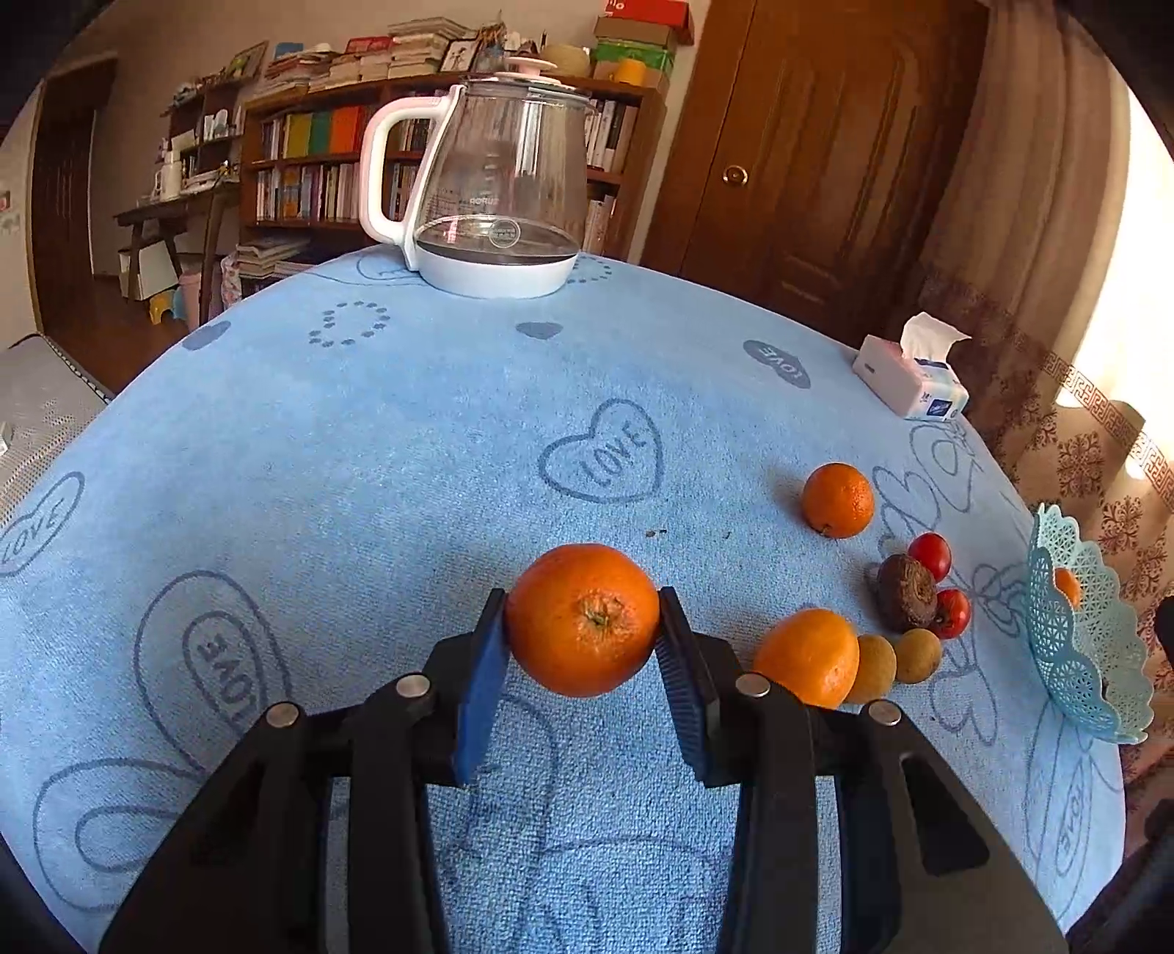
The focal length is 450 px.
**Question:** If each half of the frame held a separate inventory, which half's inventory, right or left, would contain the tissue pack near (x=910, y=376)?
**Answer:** Right.

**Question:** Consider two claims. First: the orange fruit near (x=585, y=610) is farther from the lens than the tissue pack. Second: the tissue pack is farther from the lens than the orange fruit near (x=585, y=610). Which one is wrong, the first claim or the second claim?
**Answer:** The first claim.

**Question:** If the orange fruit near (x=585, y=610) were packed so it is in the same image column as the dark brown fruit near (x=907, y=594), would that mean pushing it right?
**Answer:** Yes.

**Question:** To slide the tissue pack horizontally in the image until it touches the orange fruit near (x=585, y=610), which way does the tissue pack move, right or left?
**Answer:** Left.

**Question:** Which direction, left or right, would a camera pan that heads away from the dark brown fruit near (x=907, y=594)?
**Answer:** Left.

